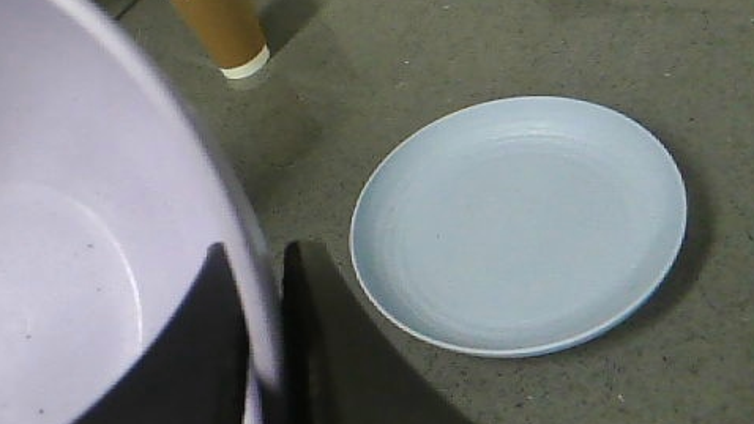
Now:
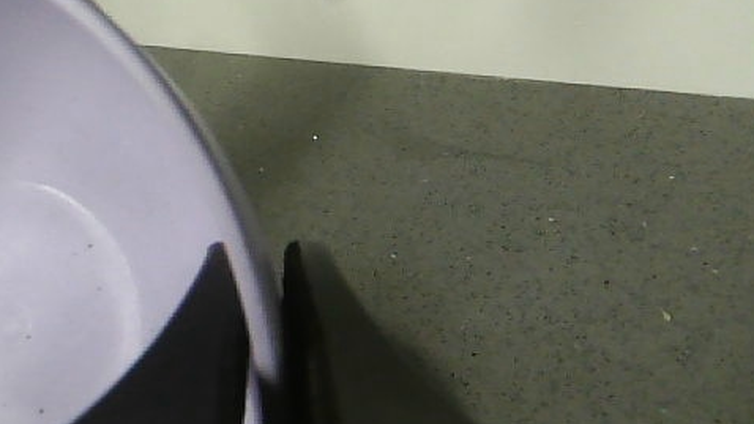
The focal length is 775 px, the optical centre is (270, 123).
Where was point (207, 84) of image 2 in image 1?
out of view
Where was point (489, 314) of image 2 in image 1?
[706, 90]
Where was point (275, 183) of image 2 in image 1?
[466, 16]
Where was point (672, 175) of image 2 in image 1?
out of view
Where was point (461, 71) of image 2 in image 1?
out of view
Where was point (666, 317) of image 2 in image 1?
out of view
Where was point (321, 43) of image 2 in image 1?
out of view
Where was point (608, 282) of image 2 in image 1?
out of view
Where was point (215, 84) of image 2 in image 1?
out of view
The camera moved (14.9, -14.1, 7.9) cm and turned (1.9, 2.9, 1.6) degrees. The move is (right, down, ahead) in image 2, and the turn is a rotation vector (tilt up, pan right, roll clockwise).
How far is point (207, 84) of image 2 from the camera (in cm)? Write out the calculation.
In image 1: out of view, so can't triangulate
Depth by eye ~ 88.2 cm
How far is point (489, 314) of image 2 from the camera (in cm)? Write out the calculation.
In image 1: (706, 90)
Lens distortion: small
Without the rotation = (706, 90) rotated by (-1.9, -2.9, -1.6) degrees = (655, 105)
Shift in y = 105 - 314 = -209 px
Pixels from centre = 105 - 123 = -18 px
Depth = (focal length * move down - pixels from centre * move ahead) / shift = (775 * (-14.1) - (-18) * 7.9) / (-209) = (-10927.5 - (-142.2)) / (-209) = -10785.3 / (-209) = 51.6 cm
